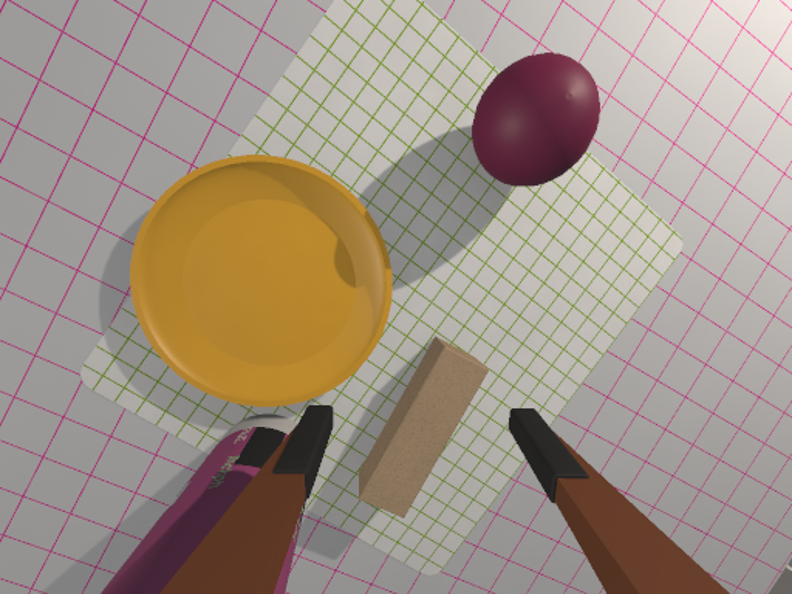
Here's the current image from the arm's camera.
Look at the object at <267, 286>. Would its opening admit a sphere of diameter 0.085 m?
yes
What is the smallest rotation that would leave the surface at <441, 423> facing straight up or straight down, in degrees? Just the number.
0
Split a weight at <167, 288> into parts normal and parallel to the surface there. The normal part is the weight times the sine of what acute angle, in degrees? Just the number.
68
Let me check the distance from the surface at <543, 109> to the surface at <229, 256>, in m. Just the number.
0.165
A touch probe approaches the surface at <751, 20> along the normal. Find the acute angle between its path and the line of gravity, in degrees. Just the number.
0
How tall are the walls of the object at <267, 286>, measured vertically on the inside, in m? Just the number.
0.009
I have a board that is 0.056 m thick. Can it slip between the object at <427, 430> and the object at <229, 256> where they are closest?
no
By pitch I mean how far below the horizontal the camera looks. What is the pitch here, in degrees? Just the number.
81
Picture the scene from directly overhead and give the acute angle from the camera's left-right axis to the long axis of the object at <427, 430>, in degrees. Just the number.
61
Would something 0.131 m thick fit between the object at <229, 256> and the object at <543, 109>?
no
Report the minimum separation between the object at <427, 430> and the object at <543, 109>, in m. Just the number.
0.090
